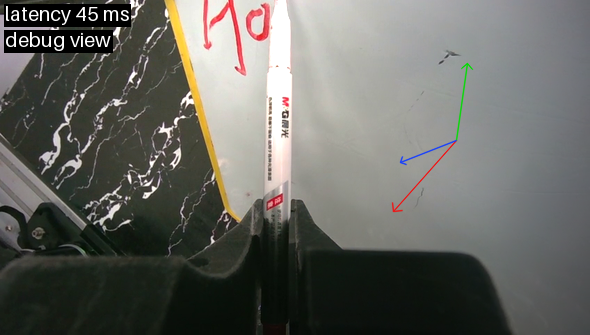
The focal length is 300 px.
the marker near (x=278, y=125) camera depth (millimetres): 109
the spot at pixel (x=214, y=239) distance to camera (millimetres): 350
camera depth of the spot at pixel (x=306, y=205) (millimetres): 230
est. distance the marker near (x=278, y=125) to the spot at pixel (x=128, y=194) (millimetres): 341
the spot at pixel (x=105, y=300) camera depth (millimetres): 31
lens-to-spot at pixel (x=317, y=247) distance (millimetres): 85
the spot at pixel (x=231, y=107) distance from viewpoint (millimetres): 193
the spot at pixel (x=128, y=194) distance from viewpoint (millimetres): 378
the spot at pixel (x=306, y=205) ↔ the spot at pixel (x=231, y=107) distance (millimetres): 91
